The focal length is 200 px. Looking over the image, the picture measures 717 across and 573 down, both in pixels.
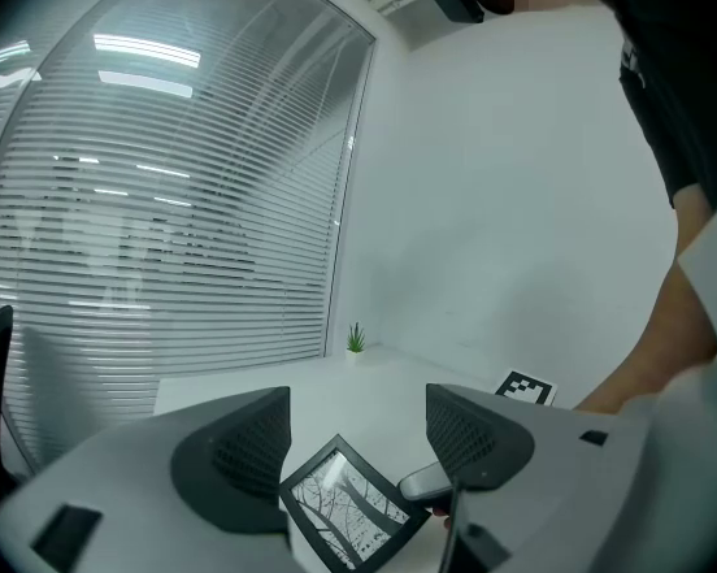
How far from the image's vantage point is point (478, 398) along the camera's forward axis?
0.062m

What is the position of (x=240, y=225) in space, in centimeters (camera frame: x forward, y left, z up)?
(47.9, 32.0, 16.7)

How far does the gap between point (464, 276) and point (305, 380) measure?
0.607 metres

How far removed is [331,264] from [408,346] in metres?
0.447

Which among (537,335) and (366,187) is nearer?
(537,335)

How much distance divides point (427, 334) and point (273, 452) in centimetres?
72.2

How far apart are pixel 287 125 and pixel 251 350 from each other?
708mm

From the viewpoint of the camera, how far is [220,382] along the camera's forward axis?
398 millimetres

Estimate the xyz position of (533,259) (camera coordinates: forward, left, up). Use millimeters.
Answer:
(479, -540, 88)

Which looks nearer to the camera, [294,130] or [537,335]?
[537,335]

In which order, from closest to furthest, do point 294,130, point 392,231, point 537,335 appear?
point 537,335
point 294,130
point 392,231

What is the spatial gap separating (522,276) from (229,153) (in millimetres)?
927

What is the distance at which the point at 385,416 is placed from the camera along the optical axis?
14.43 inches

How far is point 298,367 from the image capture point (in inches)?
22.14

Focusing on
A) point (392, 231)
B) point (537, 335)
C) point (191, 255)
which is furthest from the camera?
point (392, 231)

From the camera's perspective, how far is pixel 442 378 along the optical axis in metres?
0.560

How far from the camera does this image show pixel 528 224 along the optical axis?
1.604 ft

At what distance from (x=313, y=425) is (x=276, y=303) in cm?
36.6

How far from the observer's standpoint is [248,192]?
1.573 ft

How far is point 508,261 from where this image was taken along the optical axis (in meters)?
0.531

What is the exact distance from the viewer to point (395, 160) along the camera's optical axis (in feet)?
2.668

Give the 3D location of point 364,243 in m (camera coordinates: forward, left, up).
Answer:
(0.736, -0.022, 0.164)

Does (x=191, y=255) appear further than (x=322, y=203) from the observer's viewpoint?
No
